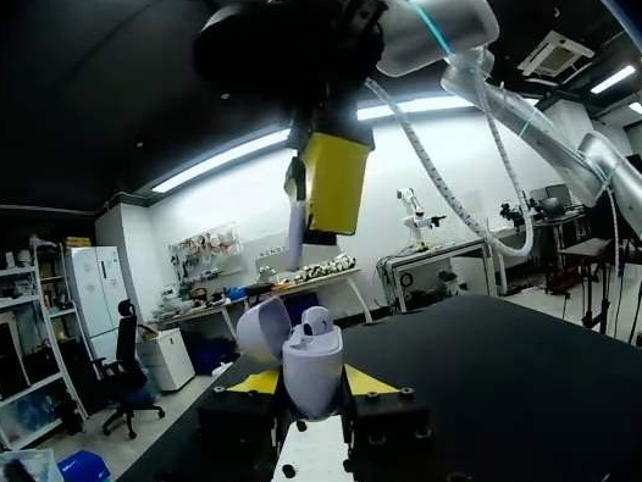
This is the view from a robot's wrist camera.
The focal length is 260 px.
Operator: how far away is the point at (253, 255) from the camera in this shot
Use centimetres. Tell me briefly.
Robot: Along the camera's viewing axis, the point at (253, 255) is 319.9cm out.
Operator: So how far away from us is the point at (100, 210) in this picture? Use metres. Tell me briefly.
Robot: In camera coordinates, the point at (100, 210) has a depth of 2.908m.
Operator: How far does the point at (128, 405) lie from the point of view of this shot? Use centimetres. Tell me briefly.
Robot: Along the camera's viewing axis, the point at (128, 405) is 138.2cm out.
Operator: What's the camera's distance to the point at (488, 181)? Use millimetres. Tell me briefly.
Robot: Along the camera's viewing axis, the point at (488, 181) is 2834mm out.
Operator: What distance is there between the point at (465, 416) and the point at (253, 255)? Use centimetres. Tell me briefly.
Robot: The vector from the point at (465, 416) to the point at (253, 255) has a length of 317.1cm.
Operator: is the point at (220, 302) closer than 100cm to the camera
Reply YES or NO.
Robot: NO.
